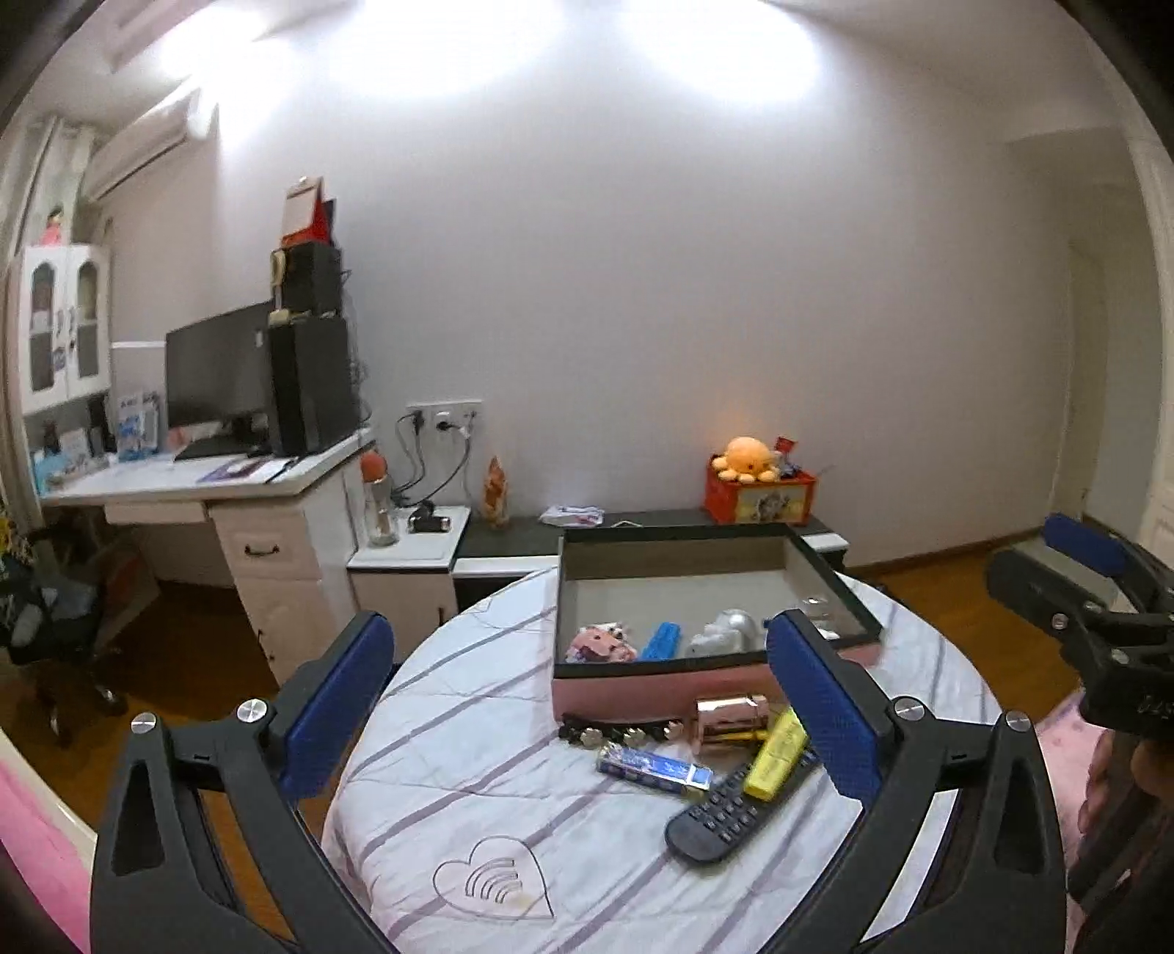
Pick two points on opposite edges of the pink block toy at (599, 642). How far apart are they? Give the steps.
Physical span ≈ 4.6 cm
Edges: (571, 642), (628, 642)
Apparent span = 628 − 571 = 57 px
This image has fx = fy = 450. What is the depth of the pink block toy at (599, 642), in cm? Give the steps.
Depth = focal length × physical span ÷ apparent span = 450 × 4.6 ÷ 57 = 36.3 cm
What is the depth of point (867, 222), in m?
1.251
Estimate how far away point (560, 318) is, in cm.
132.3
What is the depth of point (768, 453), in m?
1.298
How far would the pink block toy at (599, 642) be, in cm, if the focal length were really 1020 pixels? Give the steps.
Depth = focal length × physical span ÷ apparent span = 1020 × 4.6 ÷ 57 = 82.3 cm
